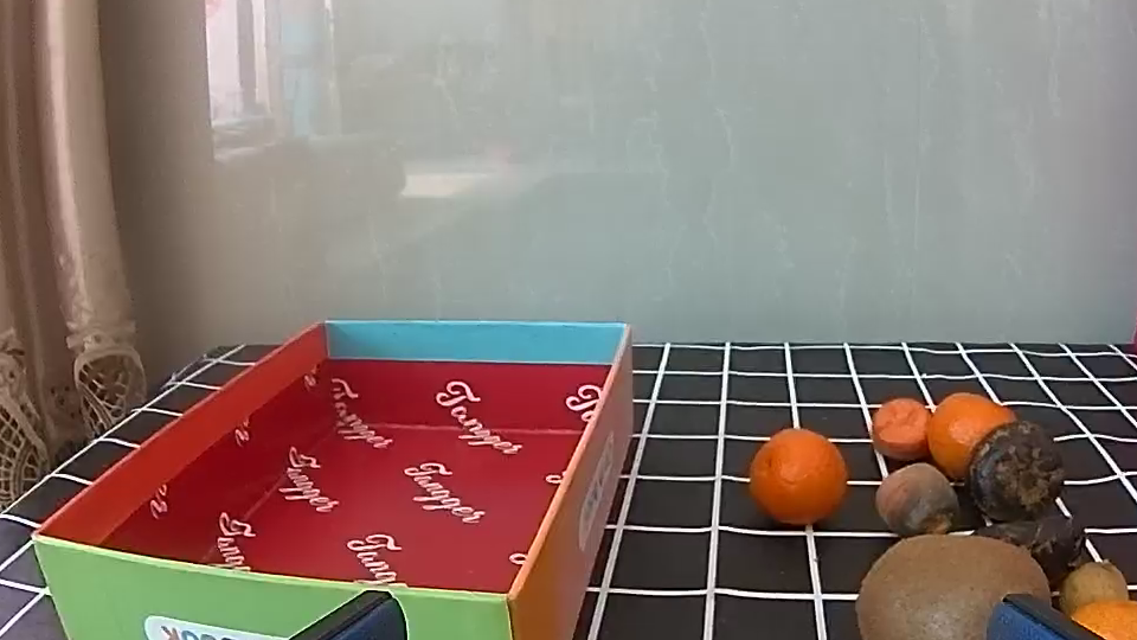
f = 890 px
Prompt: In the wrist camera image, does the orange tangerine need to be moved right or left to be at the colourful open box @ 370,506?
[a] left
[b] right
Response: a

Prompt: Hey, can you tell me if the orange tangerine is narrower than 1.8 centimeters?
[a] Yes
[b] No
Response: b

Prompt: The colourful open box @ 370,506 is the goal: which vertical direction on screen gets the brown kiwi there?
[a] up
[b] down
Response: a

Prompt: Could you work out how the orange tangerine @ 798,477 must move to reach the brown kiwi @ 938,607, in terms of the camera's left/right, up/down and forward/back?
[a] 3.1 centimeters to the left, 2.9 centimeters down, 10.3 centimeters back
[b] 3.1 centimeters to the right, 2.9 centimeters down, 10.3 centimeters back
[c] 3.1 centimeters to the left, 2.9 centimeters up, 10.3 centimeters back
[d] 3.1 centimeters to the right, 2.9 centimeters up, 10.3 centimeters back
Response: b

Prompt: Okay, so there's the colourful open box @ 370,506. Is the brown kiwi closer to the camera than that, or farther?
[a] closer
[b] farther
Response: a

